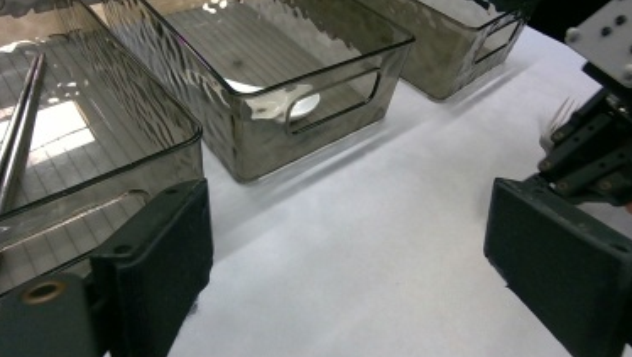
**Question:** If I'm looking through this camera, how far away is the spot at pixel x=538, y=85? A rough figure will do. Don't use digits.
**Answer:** Forty centimetres

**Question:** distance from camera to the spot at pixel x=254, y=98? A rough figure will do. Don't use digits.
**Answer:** Twenty centimetres

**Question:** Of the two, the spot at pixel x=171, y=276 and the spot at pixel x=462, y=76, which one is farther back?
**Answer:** The spot at pixel x=462, y=76

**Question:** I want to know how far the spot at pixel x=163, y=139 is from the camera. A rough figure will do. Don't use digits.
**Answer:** Twenty-three centimetres

